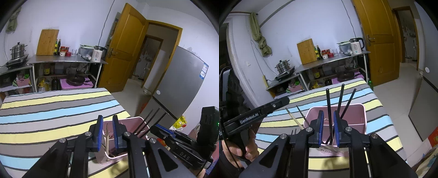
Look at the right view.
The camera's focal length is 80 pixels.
Q: Who is nearer to the camera, the pink basket @ (355, 109) or the striped bed @ (376, 109)?
A: The pink basket.
Q: Need depth of point (289, 28) from the camera.
A: 114.5 centimeters.
Q: Compare the depth of point (264, 126) and point (275, 63). Which is farther?
A: Point (275, 63).
Q: Straight-line distance, point (335, 92) to the pink basket @ (355, 109)?
A: 30.2 centimeters.
Q: Which is closer to where the photo was taken from, point (318, 45) or point (335, 92)?
A: Point (335, 92).
Q: What's the z-distance of point (279, 93) from the camera?
A: 141.6 centimeters.
Q: How far is point (275, 63) from point (318, 45)?
A: 99.1 centimeters.
